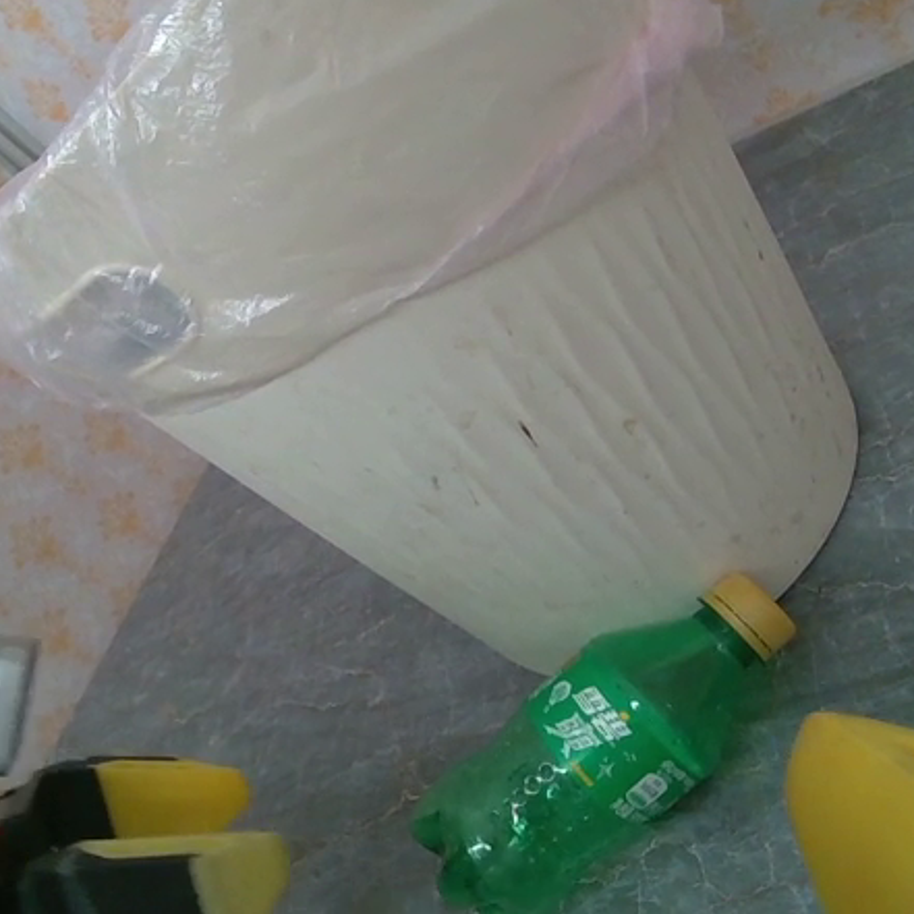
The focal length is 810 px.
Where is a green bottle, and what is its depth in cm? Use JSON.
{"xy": [618, 734], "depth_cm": 27.7}
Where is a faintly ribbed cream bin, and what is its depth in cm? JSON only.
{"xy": [606, 423], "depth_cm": 25.5}
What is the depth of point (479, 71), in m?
0.19
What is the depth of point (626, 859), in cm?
30.4
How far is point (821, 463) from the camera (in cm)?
31.5
